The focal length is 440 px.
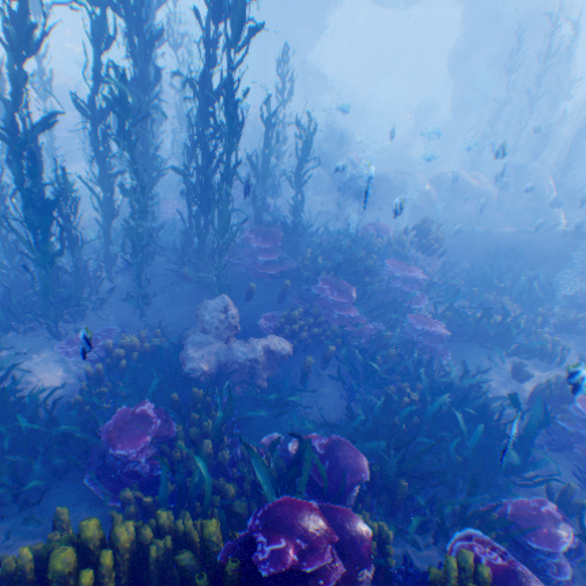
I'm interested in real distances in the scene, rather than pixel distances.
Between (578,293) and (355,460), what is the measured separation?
10.5 meters

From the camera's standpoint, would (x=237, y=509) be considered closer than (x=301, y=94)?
Yes

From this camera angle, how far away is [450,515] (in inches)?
266

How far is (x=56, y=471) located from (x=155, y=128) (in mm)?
10241

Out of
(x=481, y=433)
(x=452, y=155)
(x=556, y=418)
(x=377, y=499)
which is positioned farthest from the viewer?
(x=452, y=155)

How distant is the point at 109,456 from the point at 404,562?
4183mm

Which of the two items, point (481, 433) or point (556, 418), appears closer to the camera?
point (481, 433)

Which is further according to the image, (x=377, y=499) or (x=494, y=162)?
(x=494, y=162)

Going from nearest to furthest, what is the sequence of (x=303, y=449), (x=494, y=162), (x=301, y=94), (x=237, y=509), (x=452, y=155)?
(x=237, y=509) → (x=303, y=449) → (x=494, y=162) → (x=452, y=155) → (x=301, y=94)

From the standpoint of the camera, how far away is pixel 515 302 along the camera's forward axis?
13252 millimetres

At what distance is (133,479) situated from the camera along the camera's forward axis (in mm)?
5978

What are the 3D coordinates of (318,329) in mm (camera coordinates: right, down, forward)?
(527, 860, 9973)

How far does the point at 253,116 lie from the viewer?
23692mm

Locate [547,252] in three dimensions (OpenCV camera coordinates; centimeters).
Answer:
(817, -127, 1545)

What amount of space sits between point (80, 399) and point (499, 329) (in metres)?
9.78

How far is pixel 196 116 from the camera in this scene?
28.2ft

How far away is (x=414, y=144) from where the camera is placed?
3795 centimetres

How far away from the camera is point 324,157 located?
1981cm

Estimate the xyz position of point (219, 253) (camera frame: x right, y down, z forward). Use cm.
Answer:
(-166, -84, 948)

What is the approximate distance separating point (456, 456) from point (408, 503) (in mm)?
1328

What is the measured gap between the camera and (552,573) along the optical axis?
18.8ft

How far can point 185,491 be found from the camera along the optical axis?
218 inches

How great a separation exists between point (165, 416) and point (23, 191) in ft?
14.7
